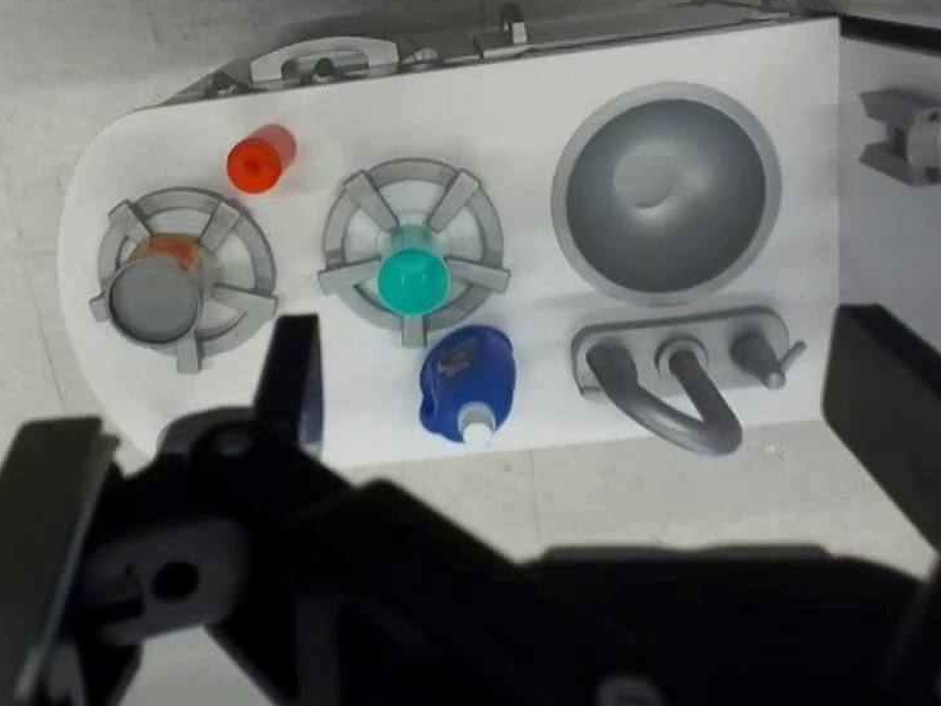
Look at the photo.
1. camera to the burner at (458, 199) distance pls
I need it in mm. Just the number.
659
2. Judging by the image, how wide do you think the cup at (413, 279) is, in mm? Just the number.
48
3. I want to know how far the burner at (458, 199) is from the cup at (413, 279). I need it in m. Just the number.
0.065
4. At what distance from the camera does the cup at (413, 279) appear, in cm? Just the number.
65.0
